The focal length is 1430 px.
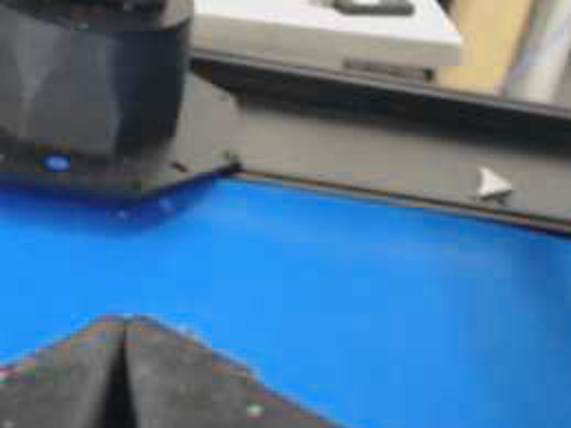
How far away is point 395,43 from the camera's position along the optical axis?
1245 millimetres

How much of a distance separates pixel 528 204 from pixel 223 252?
8.92 inches

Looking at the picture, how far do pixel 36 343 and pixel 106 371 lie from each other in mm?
526

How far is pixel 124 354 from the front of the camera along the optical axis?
14.1 centimetres

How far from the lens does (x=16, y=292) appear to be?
683 millimetres

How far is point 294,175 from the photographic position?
2.760ft

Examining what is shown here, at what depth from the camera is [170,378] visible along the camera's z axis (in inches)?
5.02

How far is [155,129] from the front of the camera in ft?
2.639

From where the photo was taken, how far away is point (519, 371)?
729mm

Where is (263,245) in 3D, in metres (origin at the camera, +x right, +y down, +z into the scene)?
(-0.012, 0.017, 0.775)

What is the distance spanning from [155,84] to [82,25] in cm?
5.5

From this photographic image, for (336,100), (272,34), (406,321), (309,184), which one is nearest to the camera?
(406,321)

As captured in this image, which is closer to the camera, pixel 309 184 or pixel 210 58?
pixel 309 184

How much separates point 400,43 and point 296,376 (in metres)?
0.616

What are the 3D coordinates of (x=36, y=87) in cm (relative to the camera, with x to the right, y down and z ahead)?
(-13.5, -6.9, 77.3)

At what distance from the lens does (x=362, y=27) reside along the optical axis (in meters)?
1.243

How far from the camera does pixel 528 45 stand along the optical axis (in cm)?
295.3

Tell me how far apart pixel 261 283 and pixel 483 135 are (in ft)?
0.921

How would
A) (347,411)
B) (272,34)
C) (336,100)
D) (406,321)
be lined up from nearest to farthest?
(347,411) < (406,321) < (336,100) < (272,34)

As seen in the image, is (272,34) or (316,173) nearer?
(316,173)

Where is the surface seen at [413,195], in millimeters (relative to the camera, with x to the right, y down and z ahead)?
(74, -11, 852)

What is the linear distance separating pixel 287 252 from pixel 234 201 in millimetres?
53

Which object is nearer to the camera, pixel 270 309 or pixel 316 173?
pixel 270 309
